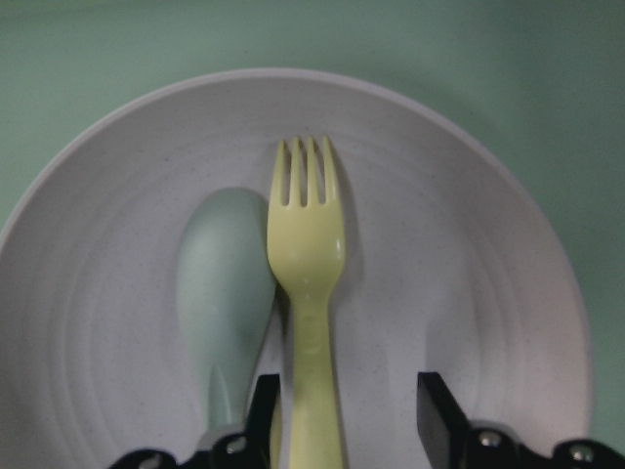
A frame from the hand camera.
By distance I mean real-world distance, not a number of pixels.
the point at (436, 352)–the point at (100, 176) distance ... 5.2 in
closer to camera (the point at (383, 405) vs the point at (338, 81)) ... the point at (338, 81)
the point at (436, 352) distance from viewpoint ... 6.5 in
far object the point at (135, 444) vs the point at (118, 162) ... the point at (135, 444)
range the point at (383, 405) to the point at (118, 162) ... 5.0 in
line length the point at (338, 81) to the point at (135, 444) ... 6.0 in
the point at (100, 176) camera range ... 5.9 in
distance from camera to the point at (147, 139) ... 5.8 in
